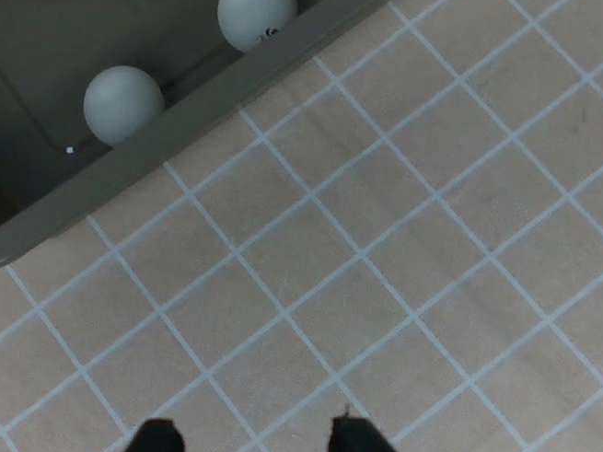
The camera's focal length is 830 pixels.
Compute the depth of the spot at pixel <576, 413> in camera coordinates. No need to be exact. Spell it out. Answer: Thirty-nine centimetres
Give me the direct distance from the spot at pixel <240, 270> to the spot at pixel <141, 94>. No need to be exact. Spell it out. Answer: Ten centimetres
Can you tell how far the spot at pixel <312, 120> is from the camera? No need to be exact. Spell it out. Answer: Forty-three centimetres
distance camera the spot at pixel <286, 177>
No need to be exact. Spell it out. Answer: Forty-two centimetres
